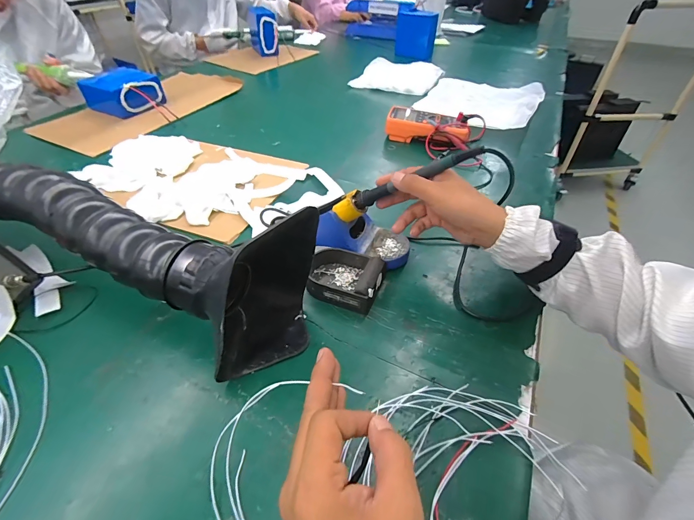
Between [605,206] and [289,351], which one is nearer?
[289,351]

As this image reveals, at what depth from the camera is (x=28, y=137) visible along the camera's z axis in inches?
29.63

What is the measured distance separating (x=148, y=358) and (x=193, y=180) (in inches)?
13.65

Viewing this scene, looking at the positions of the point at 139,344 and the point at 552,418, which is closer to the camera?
the point at 139,344

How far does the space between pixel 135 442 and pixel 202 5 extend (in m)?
1.568

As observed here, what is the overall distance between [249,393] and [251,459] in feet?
0.202

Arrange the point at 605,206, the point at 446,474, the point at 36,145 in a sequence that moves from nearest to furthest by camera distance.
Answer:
the point at 446,474 < the point at 36,145 < the point at 605,206

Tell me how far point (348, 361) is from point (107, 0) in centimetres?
279.3

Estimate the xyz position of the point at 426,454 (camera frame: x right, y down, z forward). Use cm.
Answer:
(7.2, 17.6, 29.9)

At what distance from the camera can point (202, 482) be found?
289mm

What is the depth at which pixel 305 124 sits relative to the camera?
0.853m

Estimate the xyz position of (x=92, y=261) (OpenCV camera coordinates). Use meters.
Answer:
(-0.282, 0.001, 0.367)

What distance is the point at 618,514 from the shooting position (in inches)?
14.36

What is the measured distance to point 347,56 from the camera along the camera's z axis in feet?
4.250

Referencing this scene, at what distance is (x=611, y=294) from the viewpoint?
0.352m

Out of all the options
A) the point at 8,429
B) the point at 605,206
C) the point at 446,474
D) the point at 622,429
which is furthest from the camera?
the point at 605,206

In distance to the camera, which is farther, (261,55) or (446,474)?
(261,55)

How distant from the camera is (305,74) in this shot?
1.125 meters

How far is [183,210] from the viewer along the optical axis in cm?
55.1

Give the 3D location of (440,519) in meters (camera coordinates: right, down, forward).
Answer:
(0.075, 0.208, 0.265)

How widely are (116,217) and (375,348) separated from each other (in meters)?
0.328

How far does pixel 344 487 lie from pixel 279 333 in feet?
0.731

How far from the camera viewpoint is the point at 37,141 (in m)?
0.746
